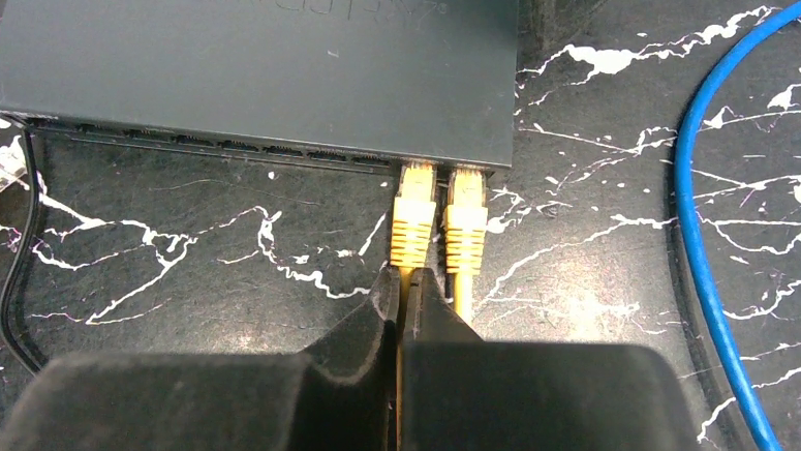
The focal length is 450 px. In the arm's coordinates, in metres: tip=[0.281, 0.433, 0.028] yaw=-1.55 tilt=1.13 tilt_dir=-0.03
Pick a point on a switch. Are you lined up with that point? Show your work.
Switch: pixel (251, 64)
Going straight down, the gripper lands at: (406, 279)
Gap right in the picture ~ -0.051 m
Gap up in the picture ~ 0.062 m
Picture right, in the arm's axes = (cos(yaw), sin(yaw)) = (cos(-1.55), sin(-1.55)) = (0.021, -1.000)
Picture up, in the arm's axes = (-sin(yaw), cos(yaw)) = (1.000, 0.021)
Move = gap right * picture right + gap up * picture up = -0.051 * (0.021, -1.000) + 0.062 * (1.000, 0.021) = (0.061, 0.052) m
Goal = tip + move = (0.281, 0.433) + (0.061, 0.052) = (0.342, 0.485) m
Distance to move = sqrt(0.061**2 + 0.052**2) = 0.080 m
Lined up (within 0.02 m)? 0.080 >= 0.02, so no
